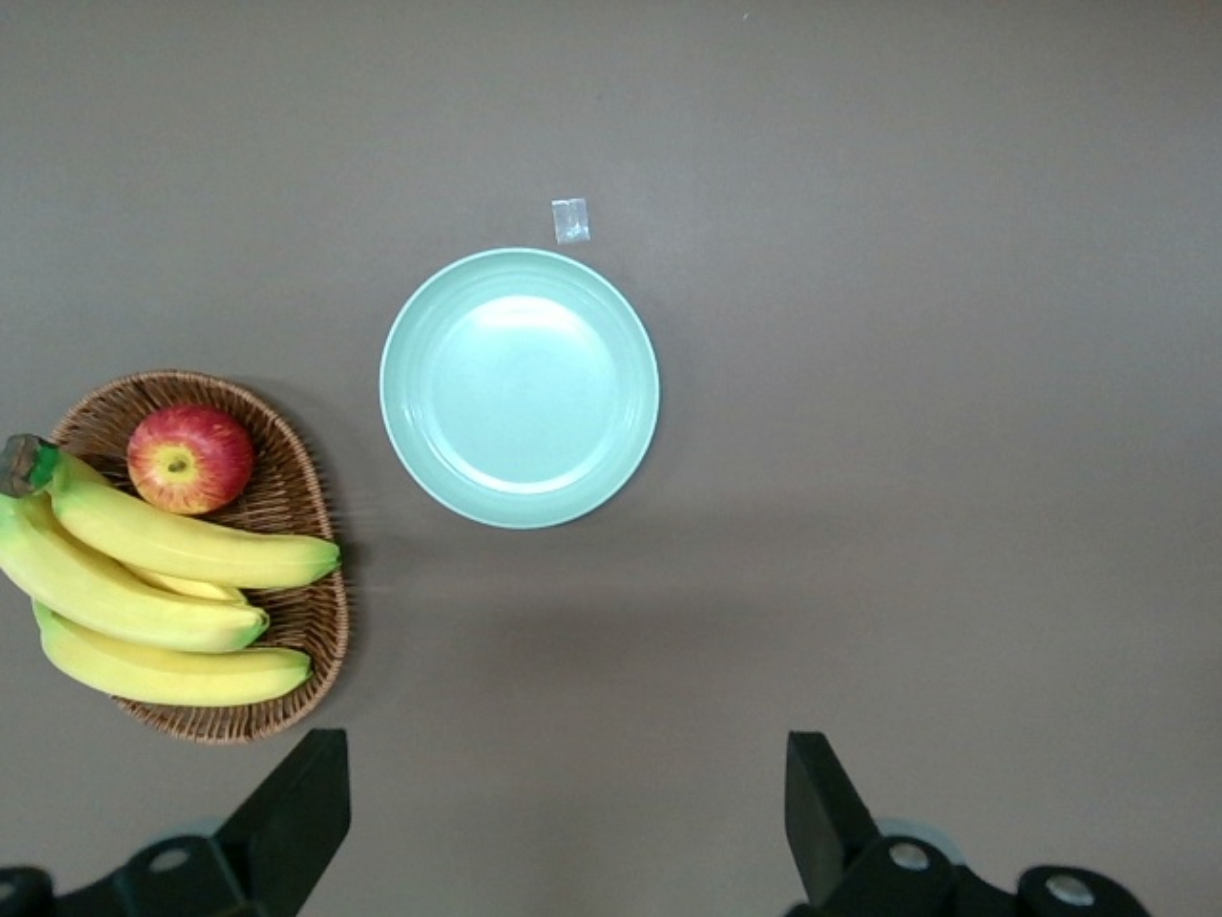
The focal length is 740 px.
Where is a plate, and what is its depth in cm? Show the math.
Position in the image: (520, 388)
Edge pixels: (380, 388), (659, 388)
Span in the image = 659 - 380 = 279 px
Real span ≈ 19.8 cm
Depth = focal length × real span / span in the image = 740 × 19.8 / 279 = 52.5 cm
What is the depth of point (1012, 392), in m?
0.546
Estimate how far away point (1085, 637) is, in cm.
57.3
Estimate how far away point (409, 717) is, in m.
0.581
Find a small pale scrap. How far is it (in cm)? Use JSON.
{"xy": [571, 222], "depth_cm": 52.9}
